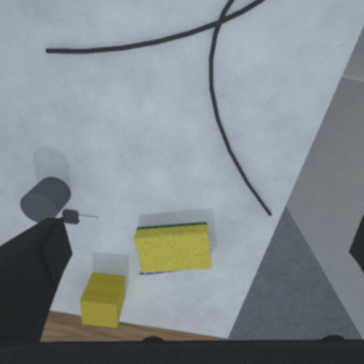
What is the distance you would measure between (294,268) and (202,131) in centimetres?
129.2

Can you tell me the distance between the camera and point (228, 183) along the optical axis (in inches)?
14.66

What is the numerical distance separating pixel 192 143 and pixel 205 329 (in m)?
0.391

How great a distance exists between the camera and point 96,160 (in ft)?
1.198

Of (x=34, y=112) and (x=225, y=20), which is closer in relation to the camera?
(x=225, y=20)

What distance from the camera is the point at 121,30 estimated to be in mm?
290

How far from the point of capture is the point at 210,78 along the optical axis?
0.305m

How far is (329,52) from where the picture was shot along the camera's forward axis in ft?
0.959

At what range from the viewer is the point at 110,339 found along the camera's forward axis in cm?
58.6

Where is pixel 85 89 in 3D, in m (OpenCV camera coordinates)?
(-0.119, -0.115, 0.321)

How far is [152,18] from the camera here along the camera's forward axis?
0.932 ft

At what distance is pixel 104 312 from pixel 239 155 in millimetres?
328

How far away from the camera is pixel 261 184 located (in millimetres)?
372

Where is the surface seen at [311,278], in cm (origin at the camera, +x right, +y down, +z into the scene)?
(69.2, 51.7, 140.8)

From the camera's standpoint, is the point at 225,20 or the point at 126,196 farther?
the point at 126,196

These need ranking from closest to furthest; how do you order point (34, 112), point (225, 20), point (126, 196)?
point (225, 20) → point (34, 112) → point (126, 196)

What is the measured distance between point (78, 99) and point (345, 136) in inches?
31.17

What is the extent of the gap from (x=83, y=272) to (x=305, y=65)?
0.465 meters

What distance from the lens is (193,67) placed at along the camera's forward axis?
30.5 cm

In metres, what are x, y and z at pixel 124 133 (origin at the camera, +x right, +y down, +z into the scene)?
(-0.076, -0.065, 0.345)

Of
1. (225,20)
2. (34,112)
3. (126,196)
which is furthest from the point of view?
(126,196)

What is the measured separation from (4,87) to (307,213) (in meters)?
0.939
